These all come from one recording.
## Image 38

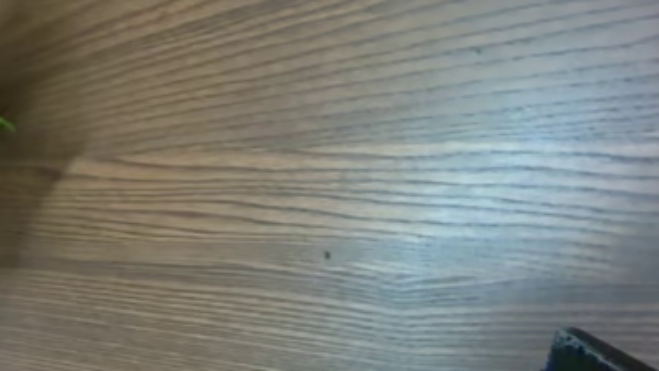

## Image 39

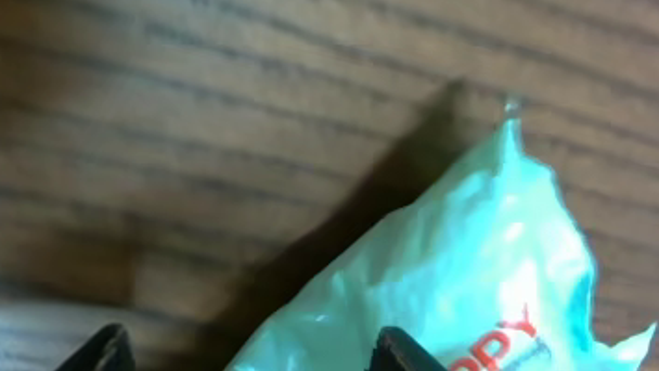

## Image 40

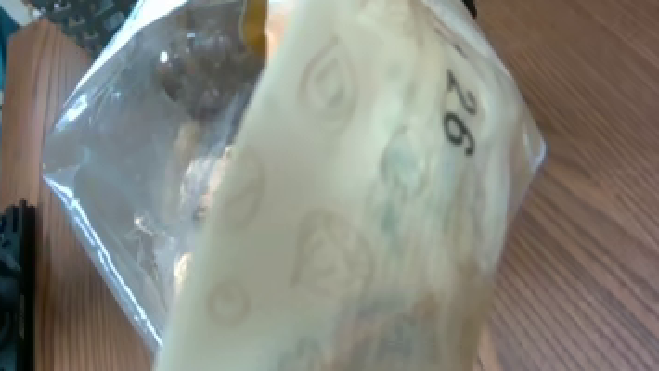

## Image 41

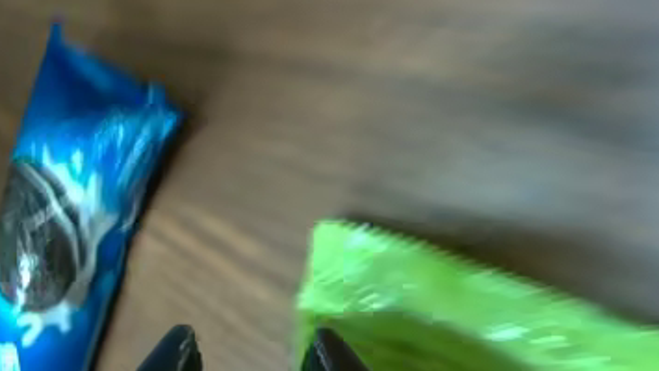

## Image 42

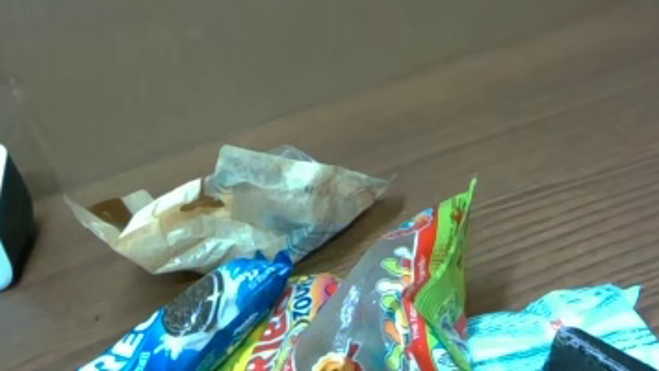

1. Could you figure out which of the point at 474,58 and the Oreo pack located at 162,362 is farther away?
point at 474,58
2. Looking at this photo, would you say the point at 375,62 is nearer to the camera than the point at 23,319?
no
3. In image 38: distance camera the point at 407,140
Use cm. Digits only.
35.1
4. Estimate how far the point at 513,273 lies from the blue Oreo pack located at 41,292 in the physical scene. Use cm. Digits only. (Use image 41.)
13.8
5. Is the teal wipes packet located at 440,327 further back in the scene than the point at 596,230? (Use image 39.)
no
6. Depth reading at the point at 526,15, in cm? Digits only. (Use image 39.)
12.1
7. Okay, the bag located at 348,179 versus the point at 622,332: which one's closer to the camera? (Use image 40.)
bag located at 348,179
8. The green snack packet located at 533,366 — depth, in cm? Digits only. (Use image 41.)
15.4
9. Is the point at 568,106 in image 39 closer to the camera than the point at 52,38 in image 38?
yes
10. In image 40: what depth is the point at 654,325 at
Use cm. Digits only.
40.0
